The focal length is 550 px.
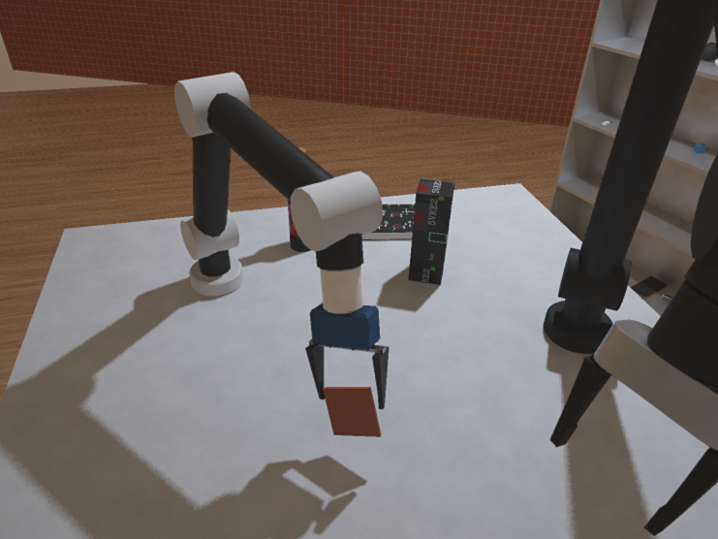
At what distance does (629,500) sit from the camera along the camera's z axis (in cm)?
76.2

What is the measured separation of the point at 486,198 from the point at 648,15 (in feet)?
3.724

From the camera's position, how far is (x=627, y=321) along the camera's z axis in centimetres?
45.9

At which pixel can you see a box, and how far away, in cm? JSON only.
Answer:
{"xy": [430, 231], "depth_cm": 109.1}

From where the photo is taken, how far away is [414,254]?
112.9 centimetres

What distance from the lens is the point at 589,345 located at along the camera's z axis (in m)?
0.981

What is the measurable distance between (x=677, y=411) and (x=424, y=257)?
744mm

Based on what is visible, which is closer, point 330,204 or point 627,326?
point 627,326

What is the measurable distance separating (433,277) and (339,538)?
0.581 m

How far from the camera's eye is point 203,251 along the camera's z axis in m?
1.051

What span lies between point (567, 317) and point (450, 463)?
37.1cm

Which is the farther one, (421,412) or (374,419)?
(421,412)

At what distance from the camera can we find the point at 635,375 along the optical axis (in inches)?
16.69

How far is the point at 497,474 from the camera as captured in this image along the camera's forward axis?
0.790 m

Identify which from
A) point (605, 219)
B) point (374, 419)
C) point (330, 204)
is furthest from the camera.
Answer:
point (605, 219)

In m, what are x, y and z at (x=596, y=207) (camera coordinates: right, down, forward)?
(0.371, -0.096, 0.873)

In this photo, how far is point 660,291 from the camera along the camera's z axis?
220.2 cm

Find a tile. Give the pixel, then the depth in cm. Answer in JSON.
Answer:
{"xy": [352, 411], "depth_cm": 78.0}

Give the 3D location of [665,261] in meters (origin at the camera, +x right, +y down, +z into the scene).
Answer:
(1.215, -0.033, 2.220)
